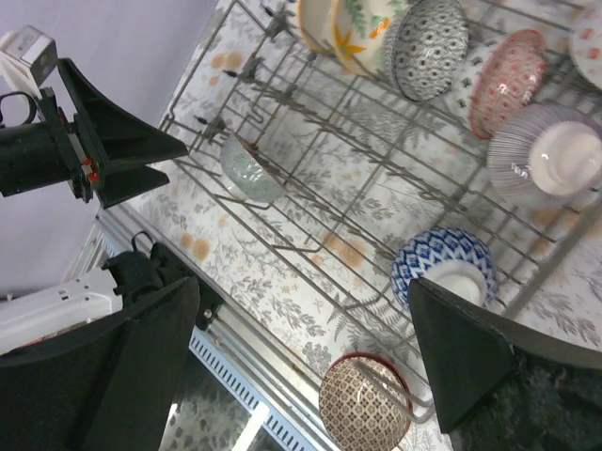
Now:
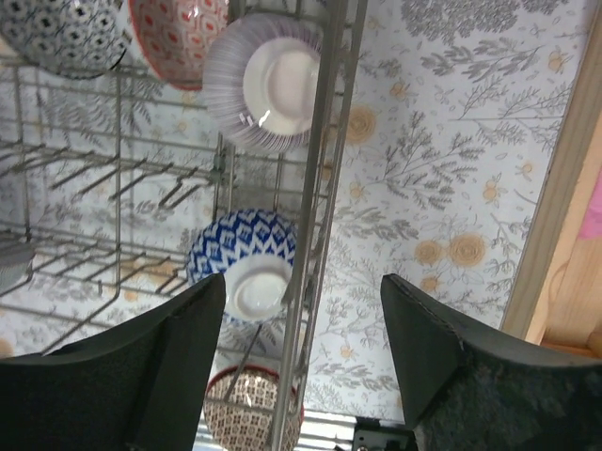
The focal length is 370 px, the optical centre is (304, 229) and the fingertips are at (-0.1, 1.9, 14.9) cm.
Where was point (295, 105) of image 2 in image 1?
[568, 172]
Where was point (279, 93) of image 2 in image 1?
[563, 158]
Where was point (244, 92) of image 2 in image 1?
[532, 146]
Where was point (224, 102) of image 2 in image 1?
[511, 147]
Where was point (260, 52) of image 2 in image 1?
[562, 125]
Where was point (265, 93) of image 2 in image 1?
[552, 154]
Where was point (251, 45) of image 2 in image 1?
[557, 118]
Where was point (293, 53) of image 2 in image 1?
[590, 136]
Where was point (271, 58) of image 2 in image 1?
[570, 132]
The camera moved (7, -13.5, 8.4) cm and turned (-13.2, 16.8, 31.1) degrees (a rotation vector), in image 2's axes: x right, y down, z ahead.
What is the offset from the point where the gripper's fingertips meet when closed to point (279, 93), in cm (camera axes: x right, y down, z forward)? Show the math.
Match in image 1: (563, 158)
Lens distortion: small
With the camera's turn undone = (563, 158) rotated by (13.2, -16.8, -31.1) degrees = (357, -14)
Disparity in y = -14 - 93 = -107 px
Pixels from centre = -14 - 229 = -243 px
Depth = (focal length * move down - pixels from centre * move ahead) / disparity = (370 * (-13.5) - (-243) * 8.4) / (-107) = (-4995 - (-2041.2)) / (-107) = -2953.8 / (-107) = 27.6 cm
Right of the camera = (x - centre x) * depth / focal length = (279 - 304) * 27.6 / 370 = -1.9 cm
Down from the camera = (y - centre y) * depth / focal length = (93 - 229) * 27.6 / 370 = -10.1 cm
From the fingertips = (right, down, depth) - fingertips = (-1.9, -10.1, 27.6) - (-0.1, 1.9, 14.9) = (-1.8, -12.0, 12.7) cm
Is that point where the fingertips would close? no
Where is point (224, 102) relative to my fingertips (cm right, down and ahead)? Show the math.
Match in image 1: (511, 147)
Lens distortion: small
With the camera's turn undone = (511, 147) rotated by (13.2, -16.8, -31.1) degrees = (311, -4)
Disparity in y = -4 - 102 = -106 px
Pixels from centre = -4 - 229 = -233 px
Depth = (focal length * move down - pixels from centre * move ahead) / disparity = (370 * (-13.5) - (-233) * 8.4) / (-106) = (-4995 - (-1957.2)) / (-106) = -3037.8 / (-106) = 28.7 cm
Right of the camera = (x - centre x) * depth / focal length = (224 - 304) * 28.7 / 370 = -6.2 cm
Down from the camera = (y - centre y) * depth / focal length = (102 - 229) * 28.7 / 370 = -9.9 cm
From the fingertips = (right, down, depth) - fingertips = (-6.2, -9.9, 28.7) - (-0.1, 1.9, 14.9) = (-6.1, -11.8, 13.8) cm
Is that point where the fingertips would close? no
